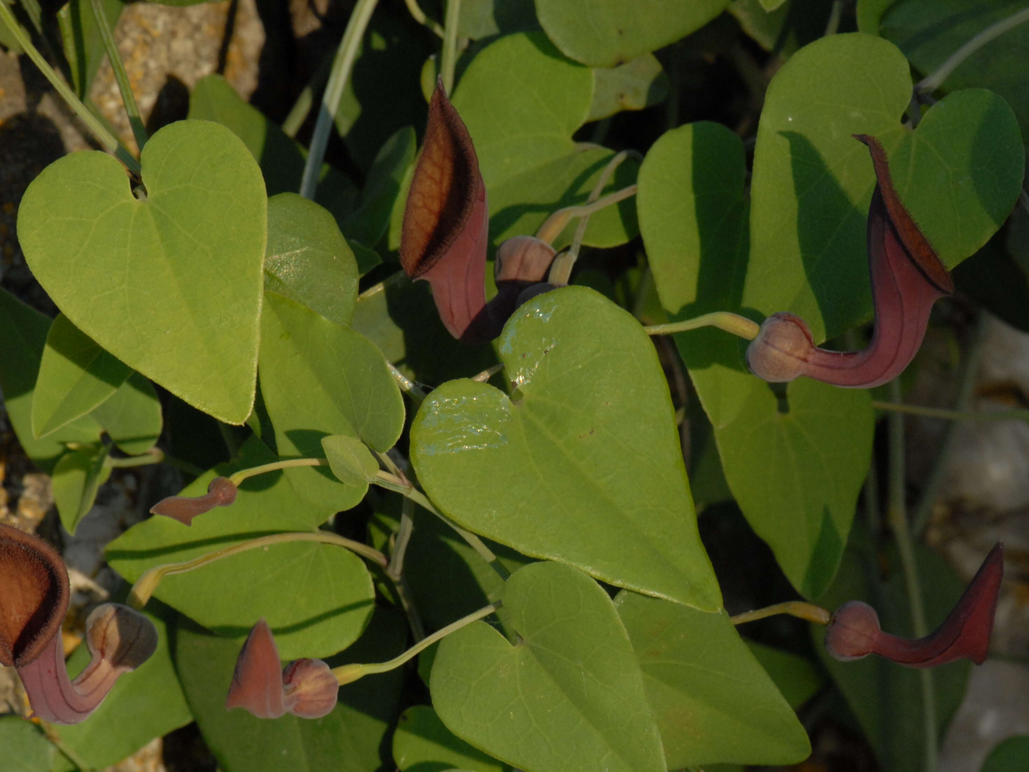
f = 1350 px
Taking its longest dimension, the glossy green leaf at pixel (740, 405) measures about three inches.
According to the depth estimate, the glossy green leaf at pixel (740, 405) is nine inches from the camera.
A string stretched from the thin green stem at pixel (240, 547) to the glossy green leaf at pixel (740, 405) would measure three inches.
